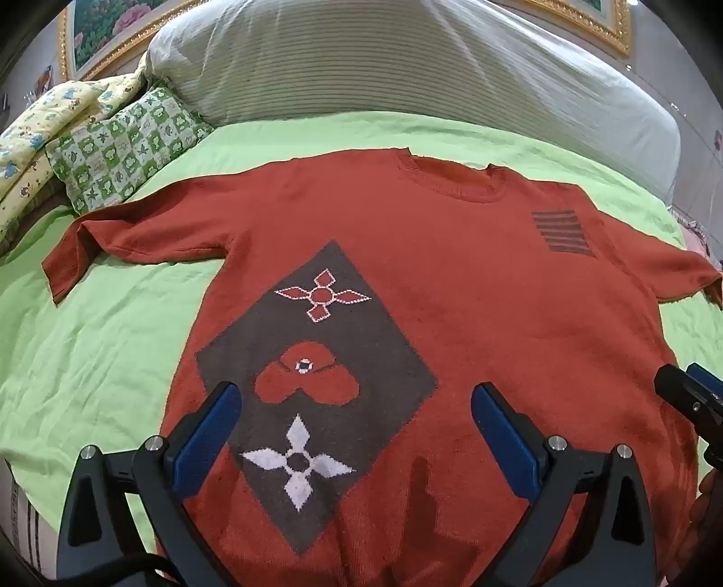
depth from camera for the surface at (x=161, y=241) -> Around 11.1 in
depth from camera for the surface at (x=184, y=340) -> Around 7.4 in
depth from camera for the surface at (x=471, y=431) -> Around 6.0 in
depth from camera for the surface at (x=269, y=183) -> Around 13.6 in
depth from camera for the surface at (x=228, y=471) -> Around 5.0 in
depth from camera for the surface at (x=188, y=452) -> Around 2.5 in
